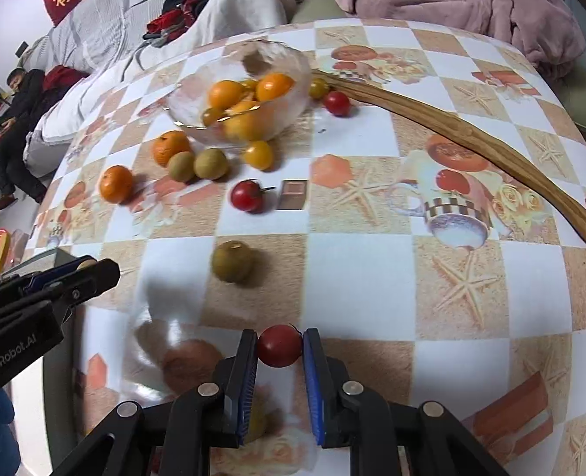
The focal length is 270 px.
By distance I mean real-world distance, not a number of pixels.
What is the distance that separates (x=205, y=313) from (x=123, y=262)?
0.100 meters

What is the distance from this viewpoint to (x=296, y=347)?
112 mm

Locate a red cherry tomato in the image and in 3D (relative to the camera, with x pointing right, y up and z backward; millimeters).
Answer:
(279, 346), at (-5, -47, -110)

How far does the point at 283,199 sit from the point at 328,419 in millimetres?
147

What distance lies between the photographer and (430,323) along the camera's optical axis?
0.131 metres

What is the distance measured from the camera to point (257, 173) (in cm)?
20.2

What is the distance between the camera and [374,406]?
61 millimetres

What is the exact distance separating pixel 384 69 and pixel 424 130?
103 mm

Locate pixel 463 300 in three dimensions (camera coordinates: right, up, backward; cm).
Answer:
(10.0, -3.3, -13.1)

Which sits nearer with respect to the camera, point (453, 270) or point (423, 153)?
point (453, 270)

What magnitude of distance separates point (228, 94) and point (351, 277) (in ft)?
0.626

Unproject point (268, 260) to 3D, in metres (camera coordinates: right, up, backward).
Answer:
(-0.015, -0.014, -0.168)

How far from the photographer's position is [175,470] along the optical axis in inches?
1.41

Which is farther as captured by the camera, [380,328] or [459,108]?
[459,108]

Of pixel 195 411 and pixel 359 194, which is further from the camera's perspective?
pixel 359 194

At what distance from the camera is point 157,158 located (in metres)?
0.212

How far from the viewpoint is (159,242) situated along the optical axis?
196 millimetres

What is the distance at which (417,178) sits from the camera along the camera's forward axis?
0.171m
